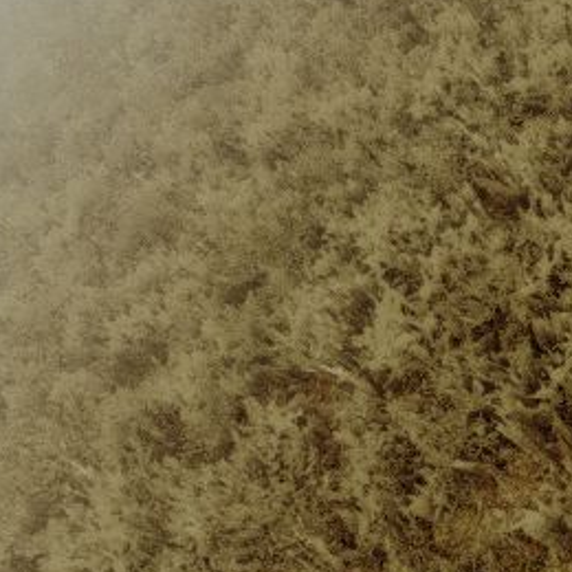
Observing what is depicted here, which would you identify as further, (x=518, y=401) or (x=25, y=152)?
(x=25, y=152)

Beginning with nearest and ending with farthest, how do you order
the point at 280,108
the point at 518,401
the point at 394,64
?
the point at 518,401 → the point at 394,64 → the point at 280,108

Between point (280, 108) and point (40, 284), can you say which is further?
point (40, 284)

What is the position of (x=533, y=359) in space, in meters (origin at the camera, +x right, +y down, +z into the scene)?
(1.23, 0.36, 3.37)

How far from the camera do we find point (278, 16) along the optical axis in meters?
7.26

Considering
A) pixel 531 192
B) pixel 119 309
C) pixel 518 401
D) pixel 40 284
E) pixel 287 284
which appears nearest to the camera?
pixel 518 401

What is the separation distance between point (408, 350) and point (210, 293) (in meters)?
2.26

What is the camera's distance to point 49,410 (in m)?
6.19

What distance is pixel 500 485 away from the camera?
340cm

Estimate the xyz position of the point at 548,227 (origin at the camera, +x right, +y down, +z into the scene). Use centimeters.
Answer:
(133, -30, 338)

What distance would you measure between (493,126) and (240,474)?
257 cm

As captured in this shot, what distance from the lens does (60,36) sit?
13451mm

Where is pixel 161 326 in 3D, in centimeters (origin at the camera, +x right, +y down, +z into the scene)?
(-94, 29, 588)

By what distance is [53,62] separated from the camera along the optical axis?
12.5 meters

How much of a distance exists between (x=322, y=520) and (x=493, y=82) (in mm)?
3114

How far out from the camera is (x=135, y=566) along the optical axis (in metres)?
4.50

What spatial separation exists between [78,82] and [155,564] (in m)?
8.27

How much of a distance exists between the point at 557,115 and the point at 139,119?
5546 mm

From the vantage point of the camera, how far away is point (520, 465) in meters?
3.46

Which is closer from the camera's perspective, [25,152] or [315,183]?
[315,183]

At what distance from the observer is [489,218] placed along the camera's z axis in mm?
4158

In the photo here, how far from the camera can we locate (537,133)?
3.95 meters

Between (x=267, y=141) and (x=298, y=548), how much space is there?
3445mm
